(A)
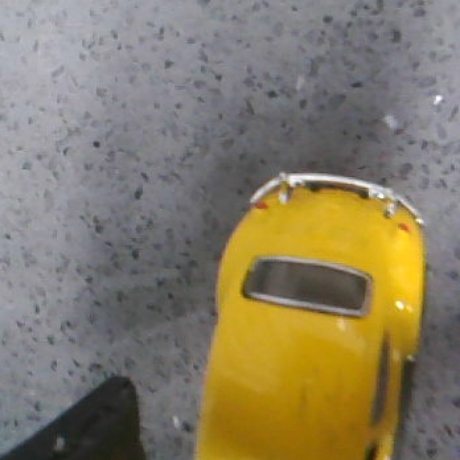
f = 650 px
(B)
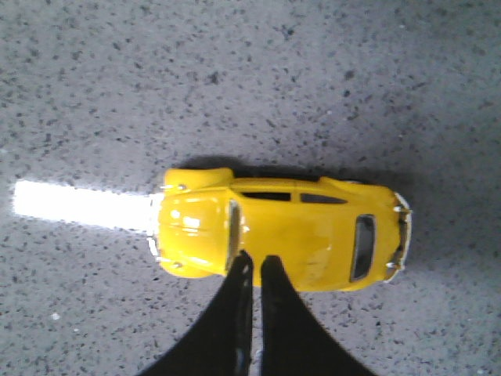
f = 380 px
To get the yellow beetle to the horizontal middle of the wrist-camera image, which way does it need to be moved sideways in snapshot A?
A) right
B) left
B
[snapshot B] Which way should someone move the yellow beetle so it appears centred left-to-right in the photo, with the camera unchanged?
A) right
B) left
B
